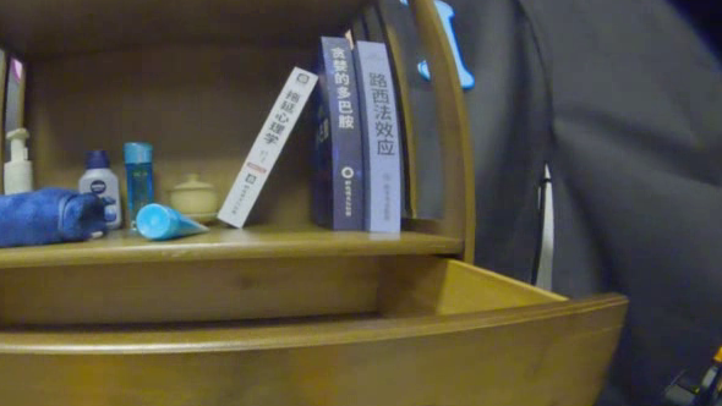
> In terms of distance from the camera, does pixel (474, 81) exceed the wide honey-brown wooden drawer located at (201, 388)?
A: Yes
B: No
A
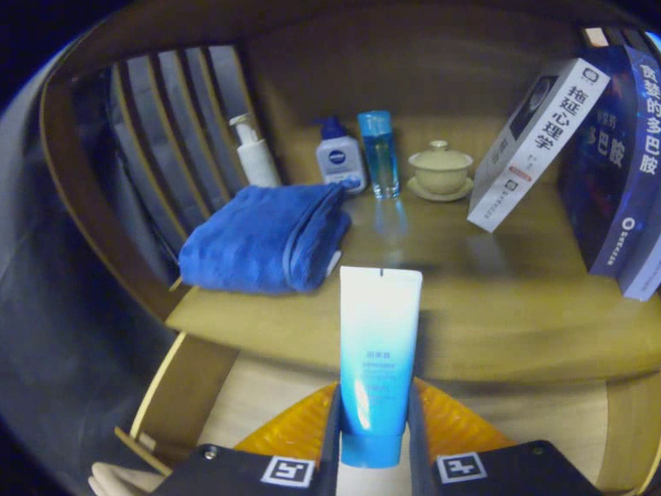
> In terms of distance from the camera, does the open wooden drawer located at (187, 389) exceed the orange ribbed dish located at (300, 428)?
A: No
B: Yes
B
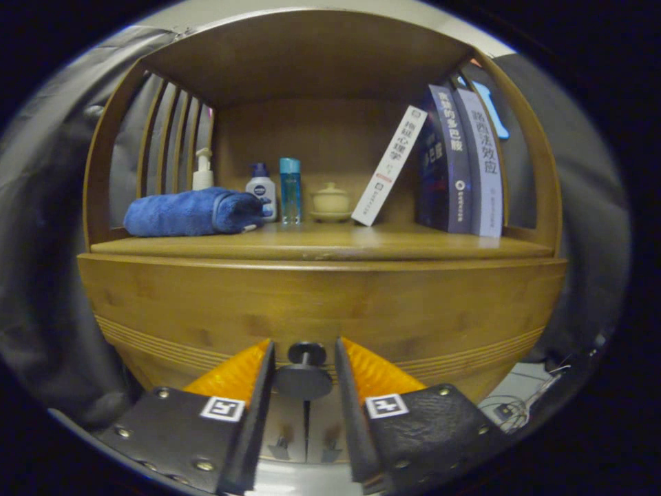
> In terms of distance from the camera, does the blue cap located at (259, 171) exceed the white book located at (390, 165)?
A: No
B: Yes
B
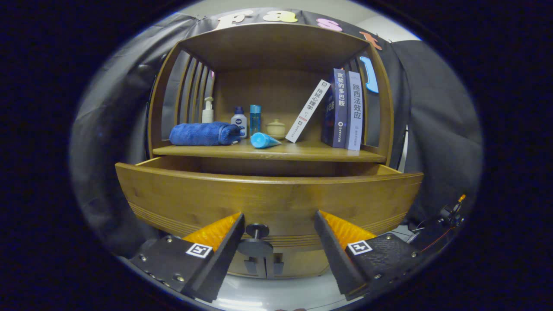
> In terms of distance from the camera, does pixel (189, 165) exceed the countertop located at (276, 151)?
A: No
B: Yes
B
